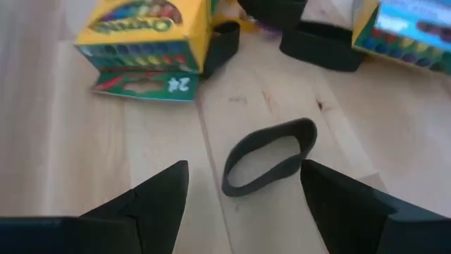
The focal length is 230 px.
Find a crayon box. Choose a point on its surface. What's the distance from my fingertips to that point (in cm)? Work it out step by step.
Where the fingertips would meet: pixel (248, 169), depth ≈ 11.0 cm
Crayon box: pixel (144, 32), depth ≈ 12.2 cm
Ahead = object depth - fingertip depth = 12.2 - 11.0 = 1.2 cm
Right of the fingertips ≈ -5.4 cm
Down from the fingertips ≈ -7.1 cm
Distance = √(ahead² + right² + down²) = √(1.2² + (-5.4)² + (-7.1)²) = 9.0 cm
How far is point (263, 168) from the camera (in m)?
0.126
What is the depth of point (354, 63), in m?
0.154
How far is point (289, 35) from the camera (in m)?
0.156
